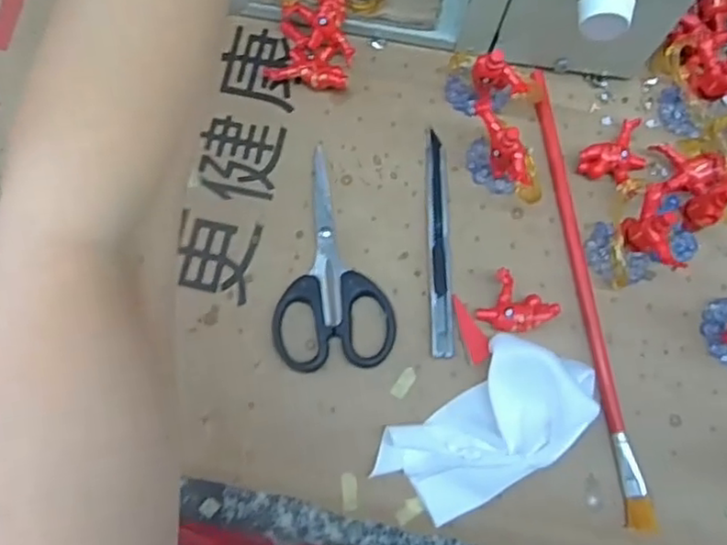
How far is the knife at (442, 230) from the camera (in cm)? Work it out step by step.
Edge pixels: (436, 133), (443, 359)
Physical size parallel to the image plane ≈ 12.7 cm
Size in the image = sqrt((443 - 436)^2 + (359 - 133)^2) = 226 px
Focal length ≈ 650 px
Depth = focal length * physical size / size in the image = 650 * 12.7 / 226 = 36.5 cm
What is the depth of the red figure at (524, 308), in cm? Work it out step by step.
Edge pixels: (496, 276), (560, 311)
Physical size parallel to the image plane ≈ 4.0 cm
Size in the image = sqrt((560 - 496)^2 + (311 - 276)^2) = 73 px
Depth = focal length * physical size / size in the image = 650 * 4.0 / 73 = 35.6 cm
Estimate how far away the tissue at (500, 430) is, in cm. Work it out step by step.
Edge pixels: (423, 507), (588, 366)
Physical size parallel to the image plane ≈ 11.0 cm
Size in the image = sqrt((588 - 423)^2 + (507 - 366)^2) = 217 px
Depth = focal length * physical size / size in the image = 650 * 11.0 / 217 = 32.9 cm
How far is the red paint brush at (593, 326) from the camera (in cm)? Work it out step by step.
Edge pixels: (541, 71), (644, 533)
Physical size parallel to the image plane ≈ 26.2 cm
Size in the image = sqrt((644 - 541)^2 + (533 - 71)^2) = 473 px
Depth = focal length * physical size / size in the image = 650 * 26.2 / 473 = 36.0 cm
